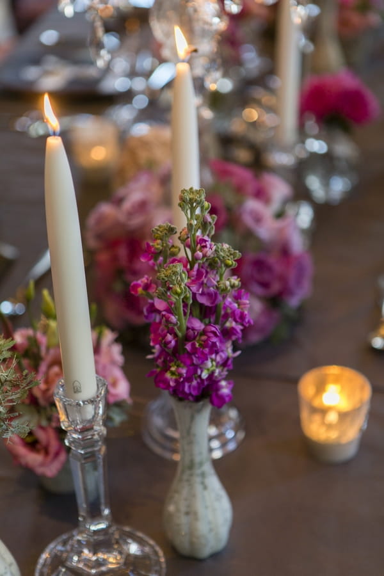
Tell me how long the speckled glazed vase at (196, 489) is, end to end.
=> 122 millimetres
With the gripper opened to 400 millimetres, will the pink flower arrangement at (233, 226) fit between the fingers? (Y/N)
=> Y
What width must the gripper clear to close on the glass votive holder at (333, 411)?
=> 60 millimetres
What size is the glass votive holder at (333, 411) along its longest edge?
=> 85 millimetres
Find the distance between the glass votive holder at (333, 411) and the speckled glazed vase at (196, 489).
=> 169 millimetres
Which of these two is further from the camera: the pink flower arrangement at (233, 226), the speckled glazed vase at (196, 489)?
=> the pink flower arrangement
